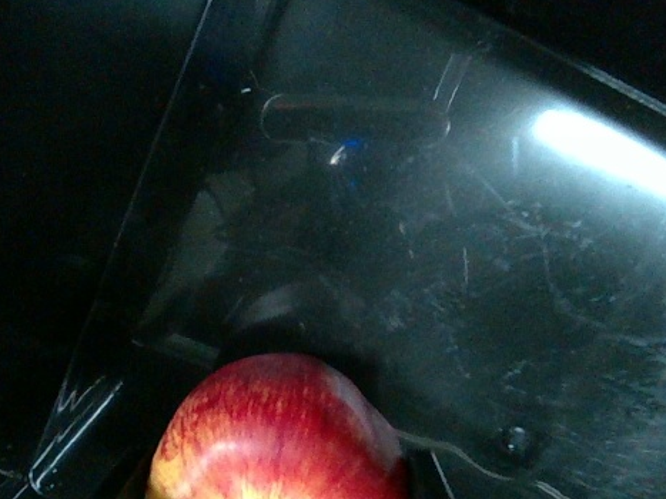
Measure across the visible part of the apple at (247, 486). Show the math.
Real span ≈ 6.4 cm
Edge pixels: (147, 486), (407, 486)
Span in pixels = 407 - 147 = 260 px
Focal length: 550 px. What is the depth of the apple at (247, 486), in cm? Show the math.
Distance = focal length × real span / span in pixels = 550 × 6.4 / 260 = 13.5 cm
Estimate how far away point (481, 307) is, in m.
0.18
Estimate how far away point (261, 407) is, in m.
0.13
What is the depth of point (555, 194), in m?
0.16
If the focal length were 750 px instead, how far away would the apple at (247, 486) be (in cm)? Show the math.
Distance = focal length × real span / span in pixels = 750 × 6.4 / 260 = 18.5 cm
